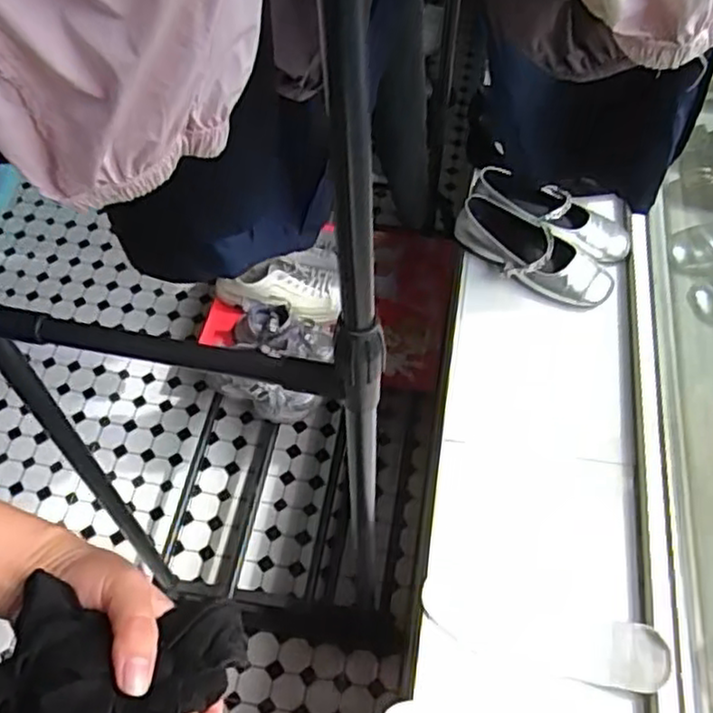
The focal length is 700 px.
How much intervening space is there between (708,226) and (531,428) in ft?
1.368

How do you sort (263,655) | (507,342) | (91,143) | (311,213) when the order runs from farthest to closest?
1. (263,655)
2. (507,342)
3. (311,213)
4. (91,143)

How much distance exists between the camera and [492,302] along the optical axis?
0.969 metres

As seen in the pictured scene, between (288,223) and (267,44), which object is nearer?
(267,44)

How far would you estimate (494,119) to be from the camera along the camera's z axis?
106.1cm

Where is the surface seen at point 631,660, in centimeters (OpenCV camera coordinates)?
(27.1, 30.1, 69.5)

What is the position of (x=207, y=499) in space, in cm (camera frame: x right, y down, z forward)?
(-25.2, 24.1, 119.0)

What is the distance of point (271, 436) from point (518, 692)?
66.4 centimetres

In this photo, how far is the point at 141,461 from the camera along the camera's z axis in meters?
1.235

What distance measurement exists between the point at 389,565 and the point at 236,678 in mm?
283

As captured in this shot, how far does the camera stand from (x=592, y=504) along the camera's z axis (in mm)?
809

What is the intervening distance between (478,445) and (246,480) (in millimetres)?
494

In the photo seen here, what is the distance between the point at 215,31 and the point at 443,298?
942 mm

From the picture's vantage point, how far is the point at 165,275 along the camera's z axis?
3.573ft

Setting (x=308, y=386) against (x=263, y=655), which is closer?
(x=308, y=386)

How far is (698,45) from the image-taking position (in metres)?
0.379

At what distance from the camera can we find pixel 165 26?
0.986ft

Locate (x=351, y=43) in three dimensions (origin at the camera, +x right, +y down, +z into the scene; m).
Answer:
(-0.002, -0.133, 0.301)

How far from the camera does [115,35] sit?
0.279m

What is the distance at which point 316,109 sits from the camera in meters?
0.692

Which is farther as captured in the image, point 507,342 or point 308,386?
point 507,342

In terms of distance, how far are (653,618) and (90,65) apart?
71.9 cm

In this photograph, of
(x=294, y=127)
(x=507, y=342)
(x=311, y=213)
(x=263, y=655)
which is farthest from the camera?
(x=263, y=655)
